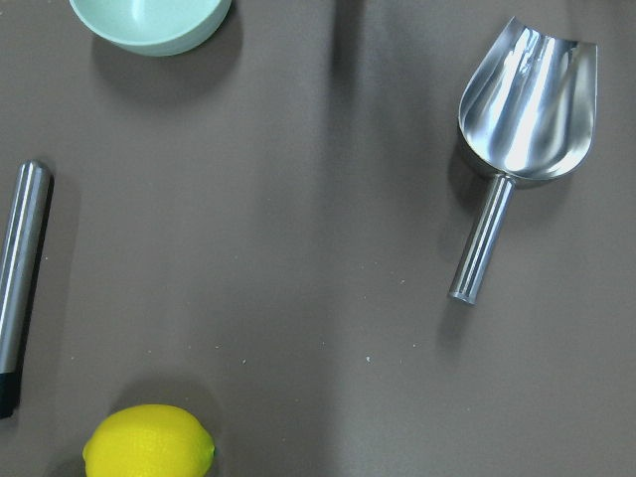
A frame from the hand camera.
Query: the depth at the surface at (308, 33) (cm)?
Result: ~39.4 centimetres
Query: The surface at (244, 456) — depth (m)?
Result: ~0.352 metres
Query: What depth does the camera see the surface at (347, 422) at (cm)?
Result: ~34.9 centimetres
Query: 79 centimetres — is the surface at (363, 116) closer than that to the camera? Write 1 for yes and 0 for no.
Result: 1
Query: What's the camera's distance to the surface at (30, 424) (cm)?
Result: ~36.7 centimetres
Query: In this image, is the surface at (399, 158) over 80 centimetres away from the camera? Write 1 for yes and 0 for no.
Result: 0
